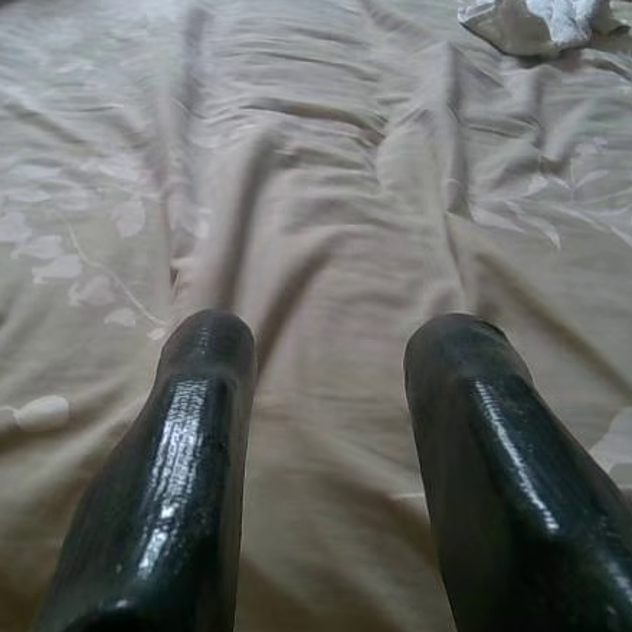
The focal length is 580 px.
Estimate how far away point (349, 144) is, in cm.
41.8
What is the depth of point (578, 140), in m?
0.454
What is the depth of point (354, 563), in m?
0.235
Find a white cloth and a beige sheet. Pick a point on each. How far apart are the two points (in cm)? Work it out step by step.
White cloth: pixel (530, 17), depth ≈ 52.8 cm
Beige sheet: pixel (81, 159), depth ≈ 37.6 cm
Gap across the image ≈ 40.1 cm
Depth gap = 52.8 − 37.6 = 15.2 cm
Straight-line distance = √(gap across the image² + depth gap²) = √(40.1² + 15.2²) = 42.9 cm
